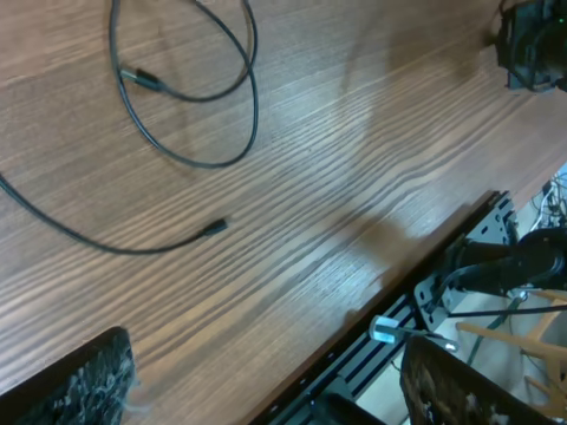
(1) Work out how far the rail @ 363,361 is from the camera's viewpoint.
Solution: It's about 0.419 m away.
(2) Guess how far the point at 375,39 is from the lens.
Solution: Depth: 0.444 m.
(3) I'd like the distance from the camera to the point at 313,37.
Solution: Somewhere near 0.400 m.
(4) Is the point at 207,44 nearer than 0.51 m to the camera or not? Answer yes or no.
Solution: Yes
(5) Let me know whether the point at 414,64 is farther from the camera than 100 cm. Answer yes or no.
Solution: No
